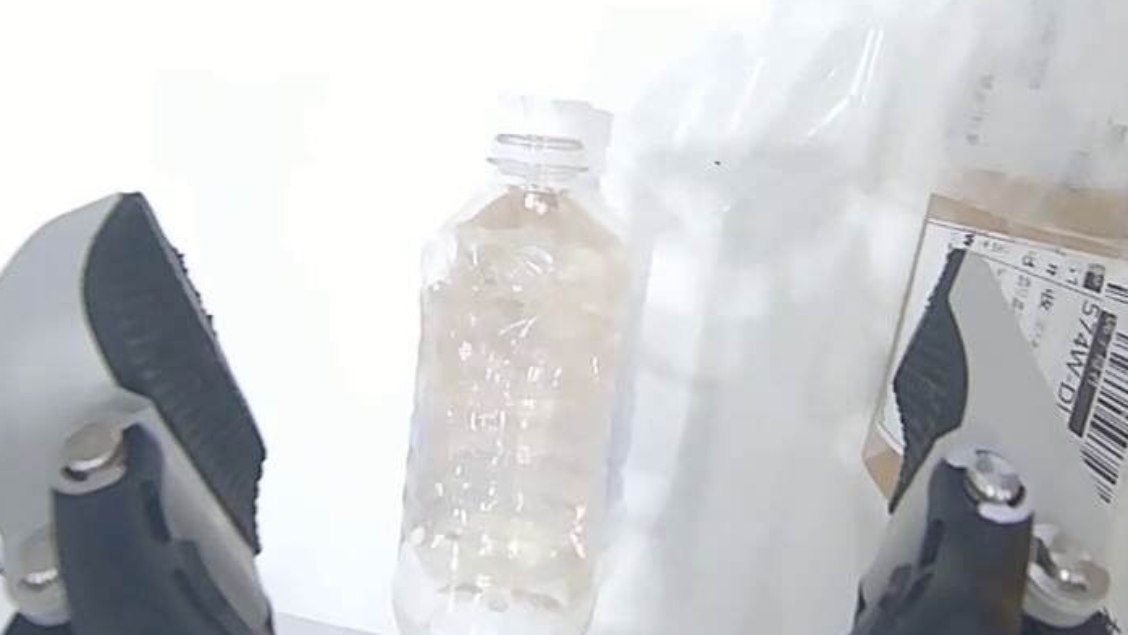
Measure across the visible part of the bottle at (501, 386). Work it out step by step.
Real size ≈ 7.0 cm
Edges: (417, 378), (616, 397)
Size in pixels = √((616 - 417)² + (397 - 378)²) = 200 px
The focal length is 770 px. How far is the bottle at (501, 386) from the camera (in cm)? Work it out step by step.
Depth = focal length · real size / size in pixels = 770 · 7.0 / 200 = 26.9 cm
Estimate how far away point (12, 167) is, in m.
0.29
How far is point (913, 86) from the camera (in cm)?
26.2
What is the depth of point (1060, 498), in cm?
9.1
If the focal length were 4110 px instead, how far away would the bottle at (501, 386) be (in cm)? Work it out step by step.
Depth = focal length · real size / size in pixels = 4110 · 7.0 / 200 = 143.8 cm
